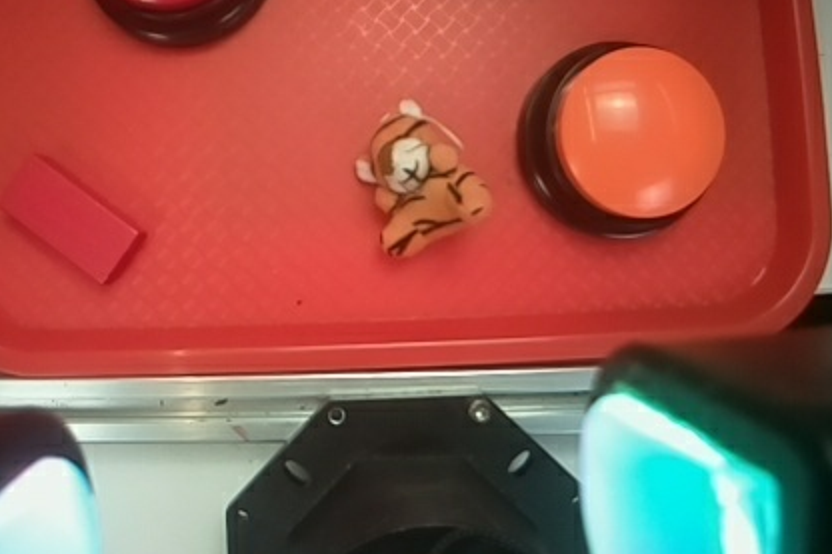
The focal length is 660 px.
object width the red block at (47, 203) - 2.8 centimeters
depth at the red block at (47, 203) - 27.7 centimeters
